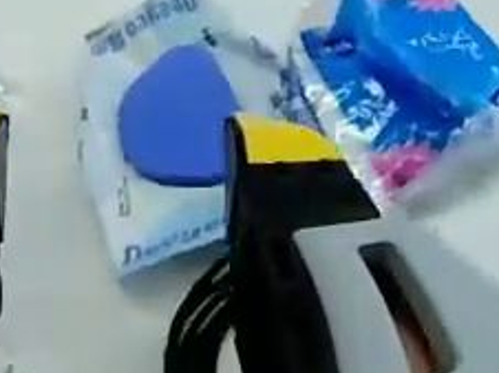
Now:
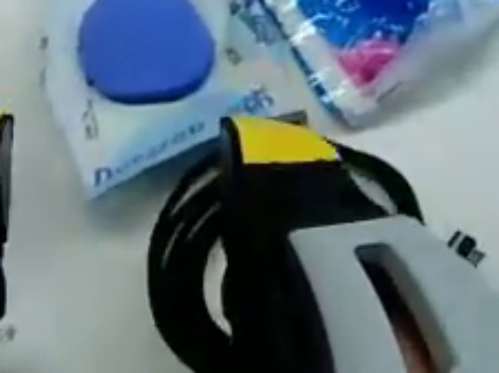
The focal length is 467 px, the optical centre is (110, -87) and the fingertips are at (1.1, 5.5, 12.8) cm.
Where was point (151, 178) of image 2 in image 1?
[181, 263]
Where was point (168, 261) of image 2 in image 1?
[184, 340]
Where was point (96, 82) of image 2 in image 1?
[132, 160]
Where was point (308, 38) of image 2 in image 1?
[344, 136]
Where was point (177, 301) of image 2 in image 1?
out of view
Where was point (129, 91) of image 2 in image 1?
[164, 172]
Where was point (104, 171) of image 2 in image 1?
[135, 249]
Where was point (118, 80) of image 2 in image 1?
[154, 160]
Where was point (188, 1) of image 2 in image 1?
[230, 87]
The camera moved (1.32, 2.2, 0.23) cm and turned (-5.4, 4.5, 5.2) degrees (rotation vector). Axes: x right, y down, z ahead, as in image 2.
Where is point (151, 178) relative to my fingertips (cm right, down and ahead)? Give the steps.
In image 1: (181, 263)
Lens distortion: too large to triangulate
Depth by eye: about 19.7 cm
Right of the camera: about 2.0 cm
Down from the camera: about 12.7 cm
Offset = (right, down, depth) - fingertips = (2.0, 12.7, 19.7) - (1.1, 5.5, 12.8) = (0.9, 7.2, 6.9) cm
Would the fingertips close on that exact spot? no
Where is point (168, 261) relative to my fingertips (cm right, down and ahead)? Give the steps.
In image 1: (184, 340)
Lens distortion: too large to triangulate
Depth by eye: about 15.0 cm
Right of the camera: about 2.4 cm
Down from the camera: about 14.2 cm
Offset = (right, down, depth) - fingertips = (2.4, 14.2, 15.0) - (1.1, 5.5, 12.8) = (1.3, 8.7, 2.2) cm
Would the fingertips close on that exact spot? no
